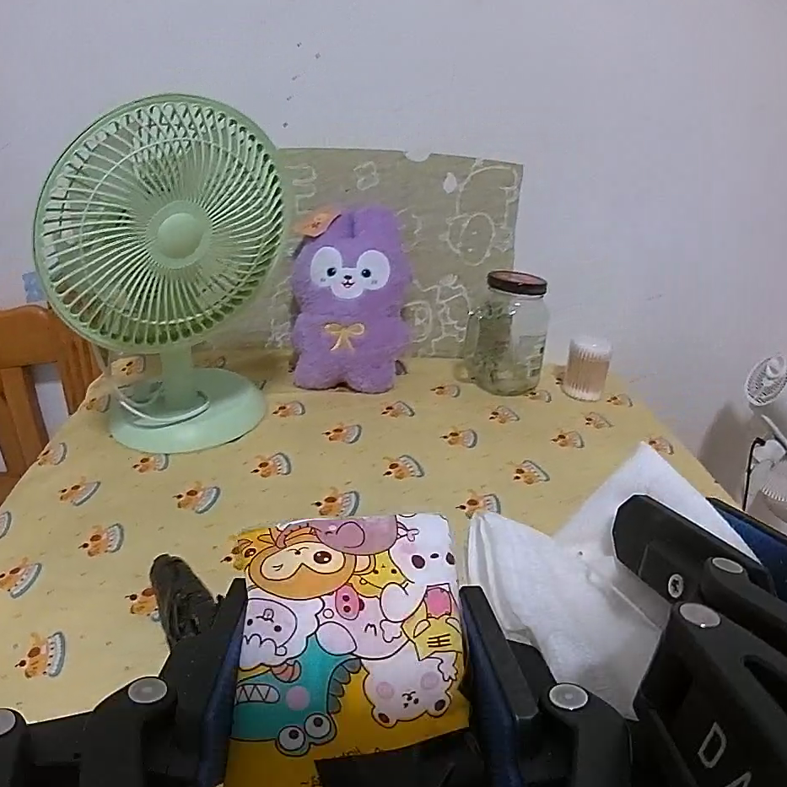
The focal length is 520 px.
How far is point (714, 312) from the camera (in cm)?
66.9
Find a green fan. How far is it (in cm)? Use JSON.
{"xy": [158, 222], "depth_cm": 33.4}
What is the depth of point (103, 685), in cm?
26.1
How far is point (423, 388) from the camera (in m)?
0.617
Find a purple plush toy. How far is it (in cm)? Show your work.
Location: (349, 275)
Edge pixels: (296, 299), (403, 299)
Apparent size = 403 - 296 = 107 px
Real size ≈ 12.4 cm
Depth = focal length × real size / apparent size = 520 × 12.4 / 107 = 60.3 cm
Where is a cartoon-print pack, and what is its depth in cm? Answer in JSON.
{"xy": [349, 637], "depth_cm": 9.7}
